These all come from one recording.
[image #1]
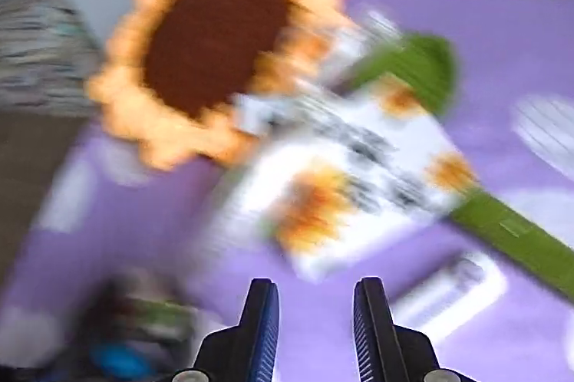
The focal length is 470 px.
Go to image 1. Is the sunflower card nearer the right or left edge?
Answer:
right
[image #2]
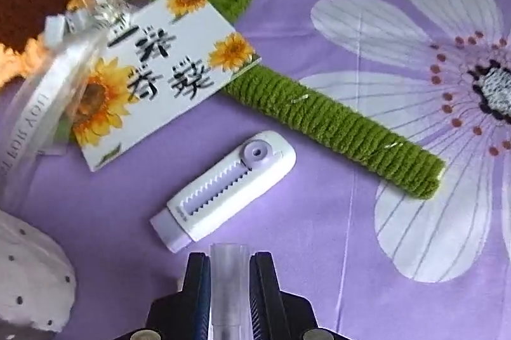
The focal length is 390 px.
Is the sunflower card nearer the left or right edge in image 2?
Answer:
left
